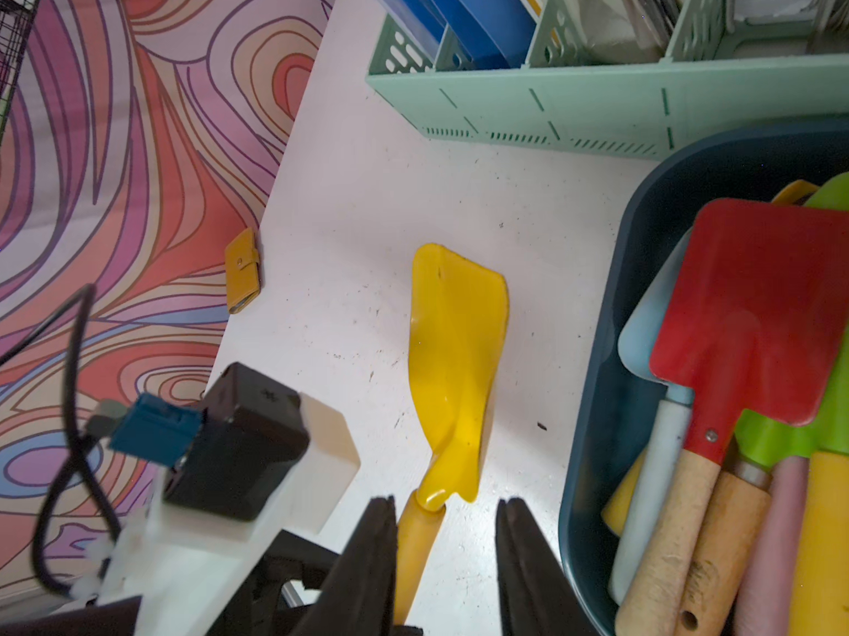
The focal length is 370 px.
Q1. If you want to line up with the red shovel, is it a left or a right move?
A1. Right.

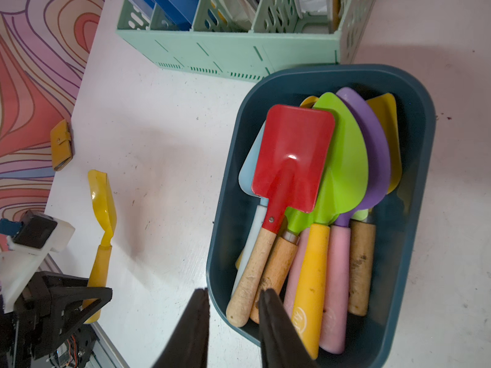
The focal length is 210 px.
Q2. If you want to line up with the red shovel, is it a left or a right move?
A2. Right.

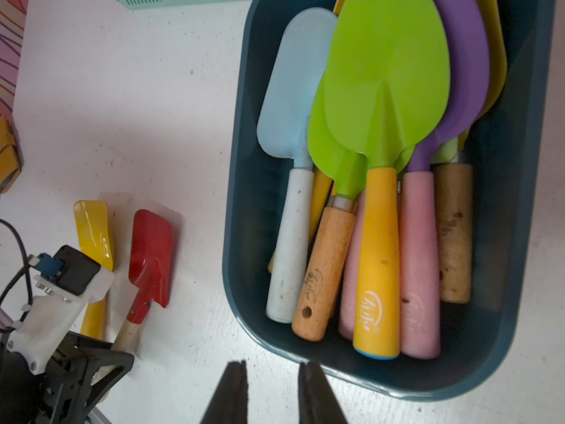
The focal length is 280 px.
Q3. If you want to line up with the storage box at [478, 326], is it a left or a right move?
A3. Right.

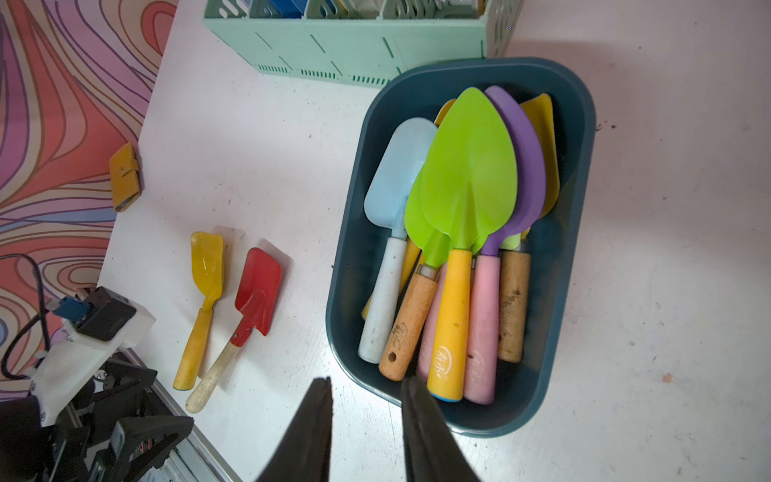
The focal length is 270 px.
Q4. If you want to line up with the red shovel, is it a left or a right move?
A4. Left.

